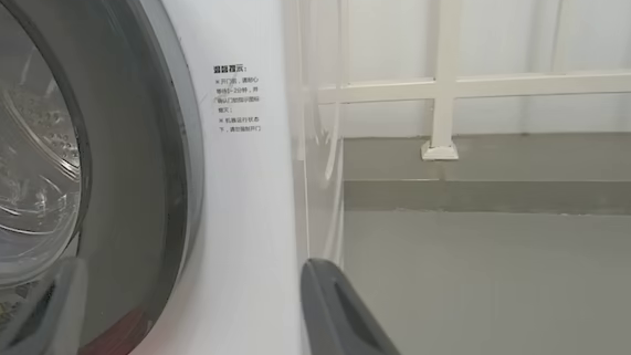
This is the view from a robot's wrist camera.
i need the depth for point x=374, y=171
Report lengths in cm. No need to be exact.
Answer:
113 centimeters.
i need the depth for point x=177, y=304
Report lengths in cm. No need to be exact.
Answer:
Point x=177, y=304 sits about 42 centimeters away.
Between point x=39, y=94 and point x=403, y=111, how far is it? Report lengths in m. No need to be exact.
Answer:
Somewhere around 0.89 meters.
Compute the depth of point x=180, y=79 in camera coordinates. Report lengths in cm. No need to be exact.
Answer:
It's roughly 32 centimeters from the lens.
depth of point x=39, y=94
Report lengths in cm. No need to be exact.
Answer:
38 centimeters from the camera.
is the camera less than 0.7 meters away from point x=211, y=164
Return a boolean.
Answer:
true
